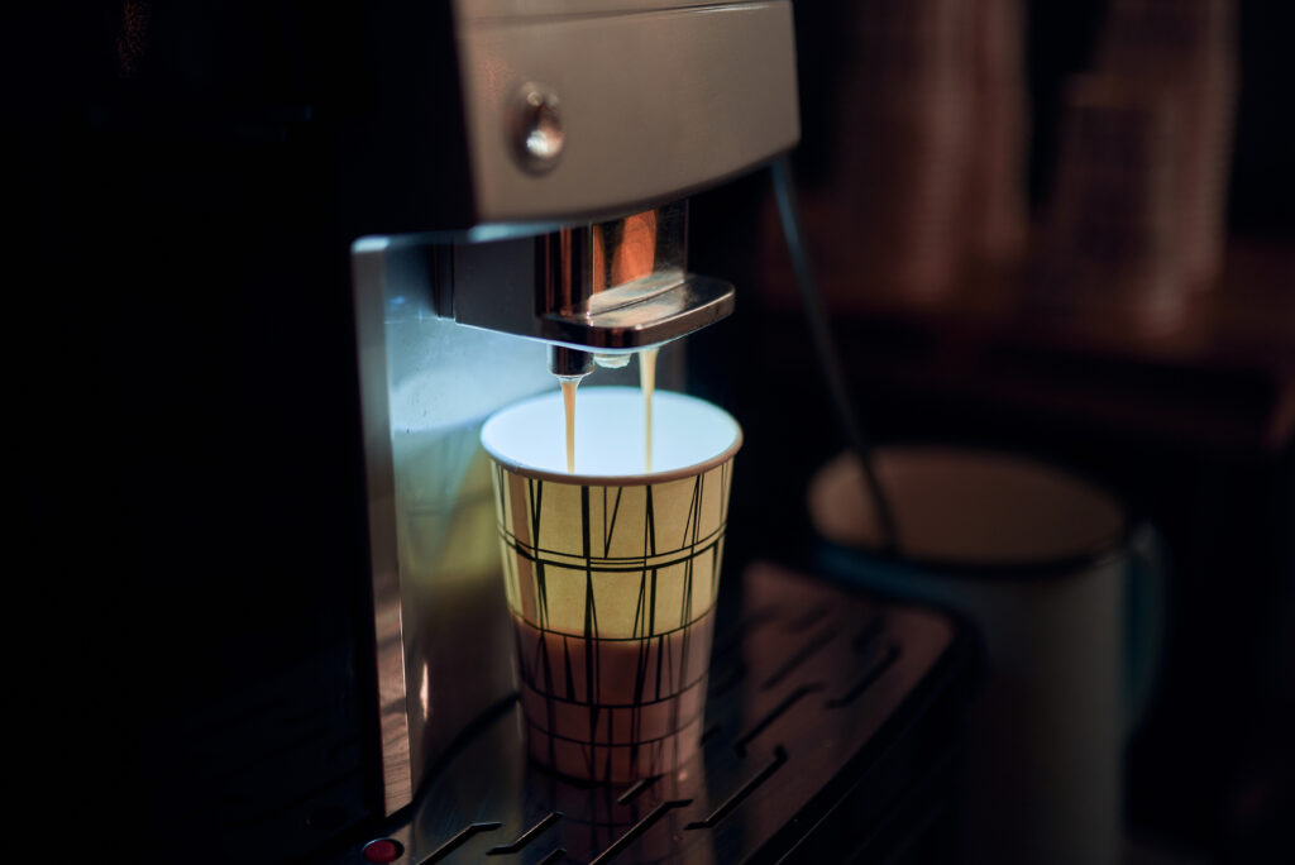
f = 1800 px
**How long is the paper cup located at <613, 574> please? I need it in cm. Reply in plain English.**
Maybe 10.4 cm.

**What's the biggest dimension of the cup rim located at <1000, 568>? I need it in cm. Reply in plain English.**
It comes to about 11.2 cm.

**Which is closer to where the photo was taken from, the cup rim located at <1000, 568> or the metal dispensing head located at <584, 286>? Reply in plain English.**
Closer: the metal dispensing head

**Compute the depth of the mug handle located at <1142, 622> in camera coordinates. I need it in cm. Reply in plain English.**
The camera is 63.7 cm from the mug handle located at <1142, 622>.

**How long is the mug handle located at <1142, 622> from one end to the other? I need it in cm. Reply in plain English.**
Looks like 7.7 cm.

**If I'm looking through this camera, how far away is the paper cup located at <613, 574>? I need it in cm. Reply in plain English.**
46.4 cm, roughly.

